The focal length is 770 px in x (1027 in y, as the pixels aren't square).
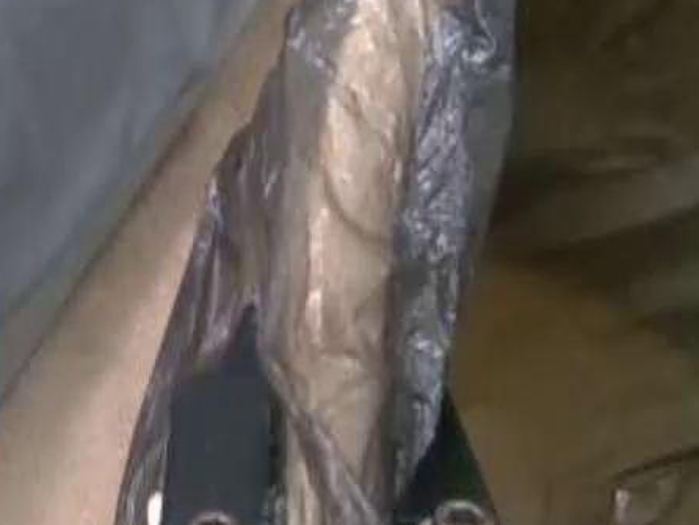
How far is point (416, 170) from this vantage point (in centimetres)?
13.8

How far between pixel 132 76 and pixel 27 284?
0.552 feet

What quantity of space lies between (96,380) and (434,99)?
1.958 ft

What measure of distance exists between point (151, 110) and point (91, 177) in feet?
0.290

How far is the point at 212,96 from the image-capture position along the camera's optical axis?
0.935 meters

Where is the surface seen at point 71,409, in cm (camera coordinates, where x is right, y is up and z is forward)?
(-24.7, -9.9, 65.8)

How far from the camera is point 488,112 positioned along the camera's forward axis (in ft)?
0.473

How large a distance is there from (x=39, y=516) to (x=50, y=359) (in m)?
0.131

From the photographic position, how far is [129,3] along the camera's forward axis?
2.063 feet

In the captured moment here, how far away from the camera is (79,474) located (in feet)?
2.040

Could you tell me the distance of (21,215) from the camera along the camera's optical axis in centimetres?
53.9

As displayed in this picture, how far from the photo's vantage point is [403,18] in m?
0.147

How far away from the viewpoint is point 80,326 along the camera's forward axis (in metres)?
0.714

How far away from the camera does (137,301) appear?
2.423ft

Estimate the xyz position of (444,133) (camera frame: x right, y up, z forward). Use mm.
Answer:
(16, 17, 142)

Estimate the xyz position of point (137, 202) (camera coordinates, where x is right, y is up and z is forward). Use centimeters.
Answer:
(-23.0, 4.8, 81.8)
